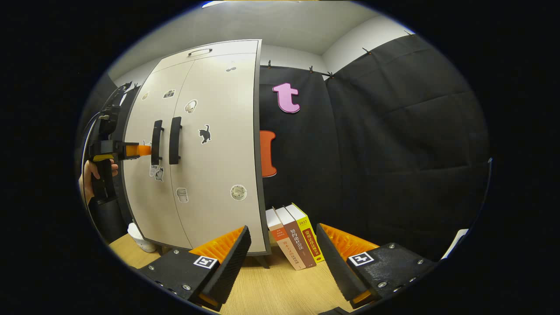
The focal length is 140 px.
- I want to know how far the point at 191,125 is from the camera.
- 12.5 inches
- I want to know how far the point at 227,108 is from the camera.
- 13.6 inches
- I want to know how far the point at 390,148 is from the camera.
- 24.0 inches
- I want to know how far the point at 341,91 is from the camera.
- 36.9 inches
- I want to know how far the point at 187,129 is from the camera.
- 12.4 inches
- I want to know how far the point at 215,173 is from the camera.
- 13.2 inches
